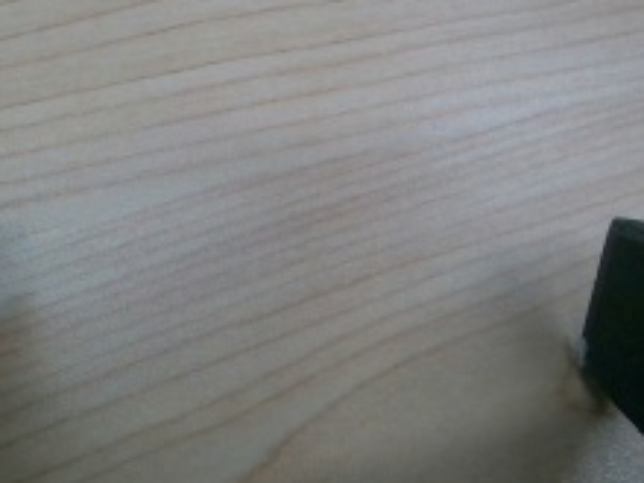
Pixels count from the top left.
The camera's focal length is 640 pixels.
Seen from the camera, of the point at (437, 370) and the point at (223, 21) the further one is the point at (223, 21).
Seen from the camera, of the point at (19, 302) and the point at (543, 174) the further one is the point at (543, 174).
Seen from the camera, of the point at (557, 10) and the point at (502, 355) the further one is the point at (557, 10).
